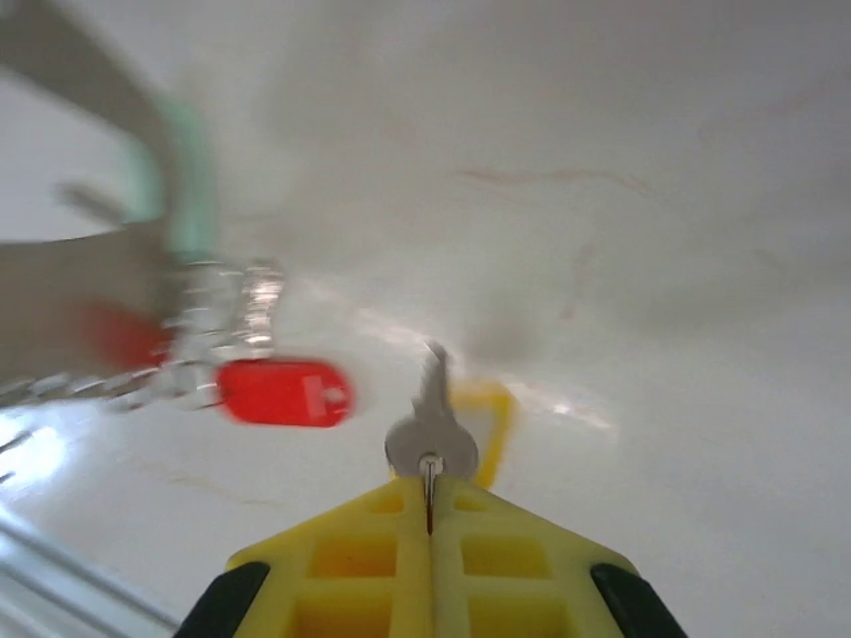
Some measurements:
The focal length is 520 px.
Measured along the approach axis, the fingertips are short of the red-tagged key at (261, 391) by 7.0 centimetres.
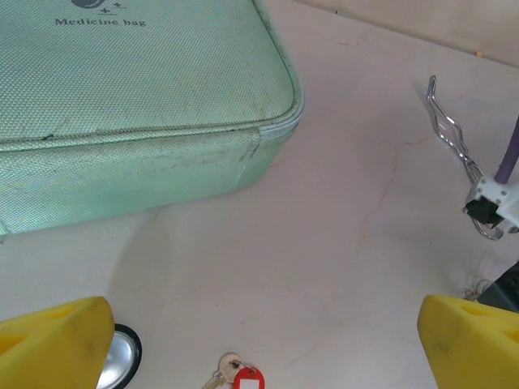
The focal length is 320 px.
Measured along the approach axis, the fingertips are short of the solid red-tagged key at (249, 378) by 7.1 centimetres.
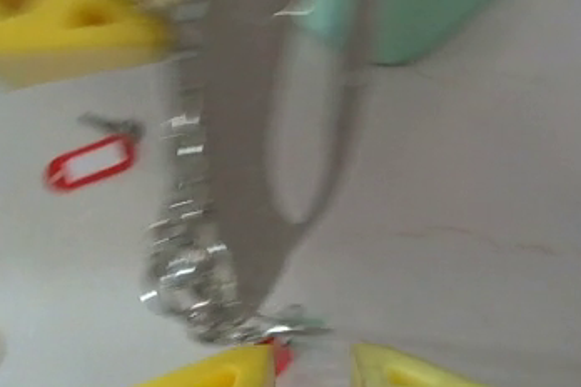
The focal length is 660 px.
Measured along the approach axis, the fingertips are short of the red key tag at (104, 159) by 24.3 centimetres.
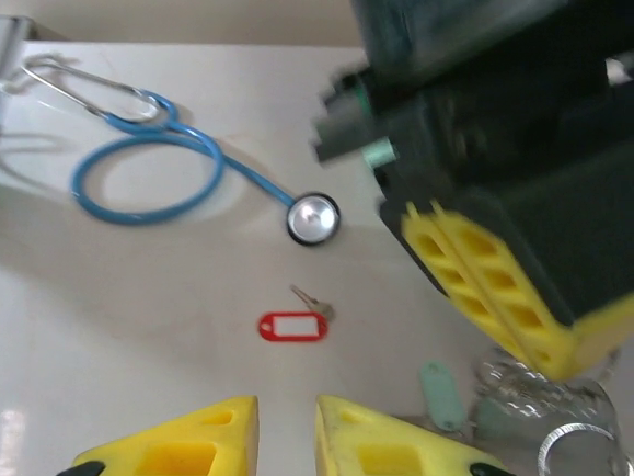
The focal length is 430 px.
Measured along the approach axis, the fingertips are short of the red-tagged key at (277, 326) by 18.1 centimetres.
